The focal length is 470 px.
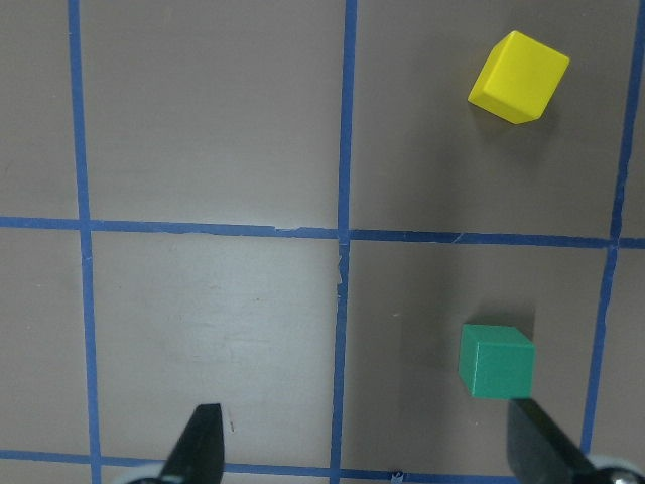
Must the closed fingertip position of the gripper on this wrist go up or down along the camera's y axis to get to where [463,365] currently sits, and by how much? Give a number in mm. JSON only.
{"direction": "down", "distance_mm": 53}

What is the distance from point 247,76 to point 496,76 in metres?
0.205

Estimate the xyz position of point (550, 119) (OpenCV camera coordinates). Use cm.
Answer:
(19.5, -10.8, 40.4)

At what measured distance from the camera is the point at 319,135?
41.3cm

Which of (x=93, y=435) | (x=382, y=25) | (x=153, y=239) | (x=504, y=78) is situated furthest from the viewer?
(x=93, y=435)

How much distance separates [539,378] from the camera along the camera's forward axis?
17.32 inches

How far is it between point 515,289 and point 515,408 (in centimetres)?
31.2

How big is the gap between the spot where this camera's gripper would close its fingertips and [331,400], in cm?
30.6

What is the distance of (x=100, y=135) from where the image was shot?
16.49 inches

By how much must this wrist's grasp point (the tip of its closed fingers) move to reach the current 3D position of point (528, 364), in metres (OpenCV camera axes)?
(0.156, 0.042, 0.226)

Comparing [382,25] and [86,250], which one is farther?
[86,250]

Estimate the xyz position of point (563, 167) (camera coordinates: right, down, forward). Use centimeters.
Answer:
(20.9, -6.7, 41.0)

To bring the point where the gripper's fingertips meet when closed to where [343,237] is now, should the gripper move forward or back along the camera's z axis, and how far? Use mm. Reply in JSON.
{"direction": "forward", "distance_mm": 266}

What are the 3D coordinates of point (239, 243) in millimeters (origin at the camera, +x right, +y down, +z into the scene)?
(-79, 0, 430)

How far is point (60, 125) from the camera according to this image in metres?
0.419

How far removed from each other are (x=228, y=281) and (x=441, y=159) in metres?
0.224

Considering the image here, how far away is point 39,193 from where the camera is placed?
0.429 m

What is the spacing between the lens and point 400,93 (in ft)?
1.329

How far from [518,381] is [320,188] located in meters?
0.235

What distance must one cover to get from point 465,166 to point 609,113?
0.130 meters

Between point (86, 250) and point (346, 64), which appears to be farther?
point (86, 250)

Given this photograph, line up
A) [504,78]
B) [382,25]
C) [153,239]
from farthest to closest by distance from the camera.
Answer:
1. [153,239]
2. [382,25]
3. [504,78]

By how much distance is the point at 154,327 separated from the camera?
17.55 inches

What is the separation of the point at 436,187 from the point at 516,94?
9.9 centimetres

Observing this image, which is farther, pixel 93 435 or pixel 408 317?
pixel 93 435

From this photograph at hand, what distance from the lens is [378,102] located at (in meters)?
0.407

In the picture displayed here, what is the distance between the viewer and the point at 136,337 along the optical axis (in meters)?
0.448
